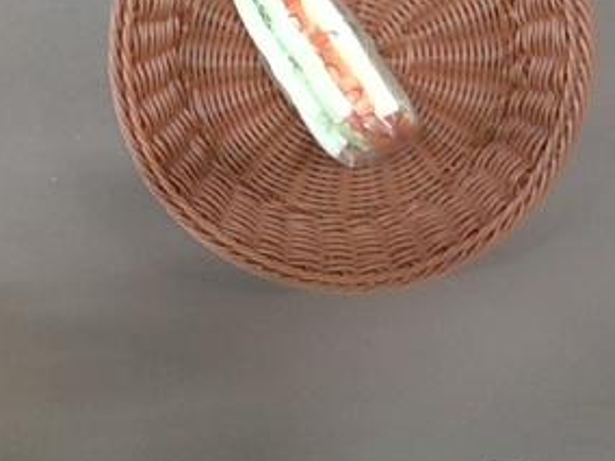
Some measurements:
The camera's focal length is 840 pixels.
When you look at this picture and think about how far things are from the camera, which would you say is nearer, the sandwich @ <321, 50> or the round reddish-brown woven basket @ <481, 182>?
The sandwich is the nearer one.
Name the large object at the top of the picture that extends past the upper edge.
It is a round reddish-brown woven basket.
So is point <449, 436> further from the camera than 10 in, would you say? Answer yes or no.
yes
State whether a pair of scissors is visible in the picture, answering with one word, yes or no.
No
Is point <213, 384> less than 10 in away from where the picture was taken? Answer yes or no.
no
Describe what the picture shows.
A long sandwich-like item in clear wrapping lies in a round reddish-brown woven basket on a plain grey surface.
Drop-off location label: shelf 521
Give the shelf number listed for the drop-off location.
Shelf 521
